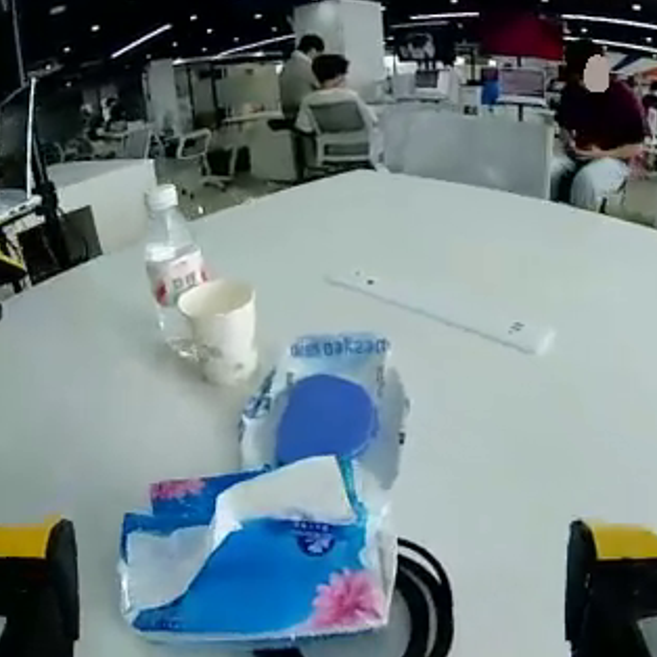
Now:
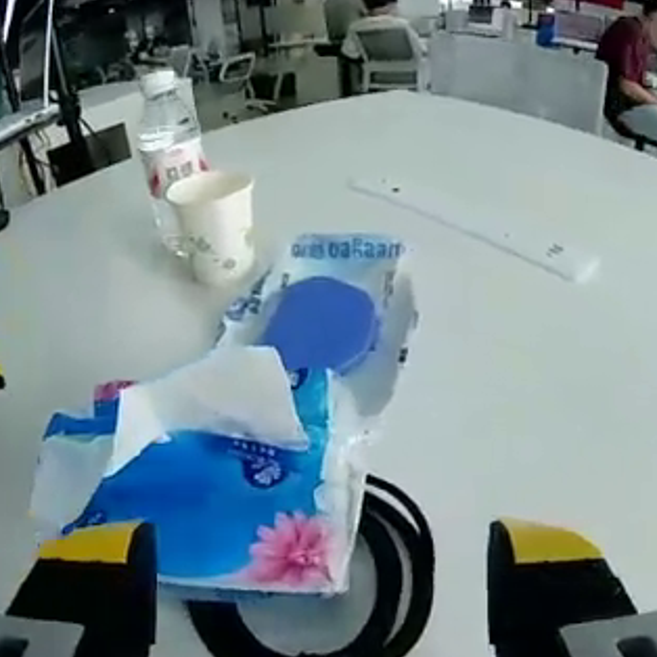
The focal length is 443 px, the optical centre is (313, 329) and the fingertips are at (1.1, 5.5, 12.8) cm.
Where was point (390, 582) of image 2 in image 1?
[420, 617]
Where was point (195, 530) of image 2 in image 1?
[262, 594]
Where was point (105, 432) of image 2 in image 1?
[178, 526]
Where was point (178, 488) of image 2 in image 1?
[249, 565]
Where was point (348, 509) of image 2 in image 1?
[381, 564]
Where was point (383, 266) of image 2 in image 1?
[373, 362]
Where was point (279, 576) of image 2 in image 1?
[337, 619]
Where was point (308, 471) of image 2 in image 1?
[353, 539]
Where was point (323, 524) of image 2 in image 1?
[367, 576]
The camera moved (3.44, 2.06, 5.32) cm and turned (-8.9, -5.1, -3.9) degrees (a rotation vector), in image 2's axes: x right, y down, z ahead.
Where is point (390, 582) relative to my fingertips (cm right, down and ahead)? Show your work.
Same point in image 1: (420, 617)
Lens distortion: too large to triangulate
Depth: about 16.4 cm
Right of the camera: about 3.2 cm
Down from the camera: about 10.8 cm
Offset = (right, down, depth) - fingertips = (3.2, 10.8, 16.4) - (1.1, 5.5, 12.8) = (2.1, 5.3, 3.6) cm
Is that point where the fingertips would close? no
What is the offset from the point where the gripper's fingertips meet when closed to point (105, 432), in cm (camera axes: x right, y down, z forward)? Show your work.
Same point in image 1: (178, 526)
Lens distortion: significant, but it mostly cancels in the depth
Corrected for the turn = (178, 526) rotated by (8.9, 5.1, 3.9) degrees = (216, 437)
Parallax in x = 216 - 105 = 111 px
Pixels from centre = 216 - 313 = -97 px
Depth = (focal length * move right - pixels from centre * move ahead) / parallax = (443 * 3.44 - (-97) * 5.32) / 111 = (1523.92 - (-516.04)) / 111 = 2039.96 / 111 = 18.4 cm
Right of the camera: about -9.6 cm
Down from the camera: about 4.7 cm
Offset = (right, down, depth) - fingertips = (-9.6, 4.7, 18.4) - (1.1, 5.5, 12.8) = (-10.7, -0.8, 5.6) cm
Is that point where the fingertips would close? no
